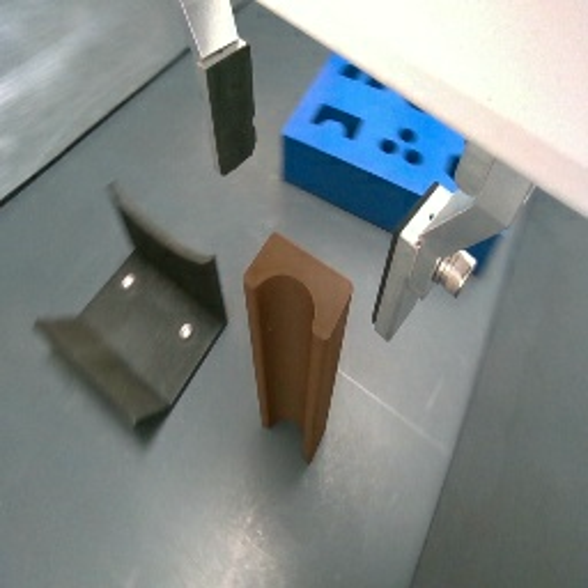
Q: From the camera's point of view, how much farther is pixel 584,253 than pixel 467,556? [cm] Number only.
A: 7.9
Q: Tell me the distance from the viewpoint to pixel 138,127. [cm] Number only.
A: 46.5
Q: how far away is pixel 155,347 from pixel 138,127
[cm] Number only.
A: 25.9
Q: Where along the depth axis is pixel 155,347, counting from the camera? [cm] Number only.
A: 31.8
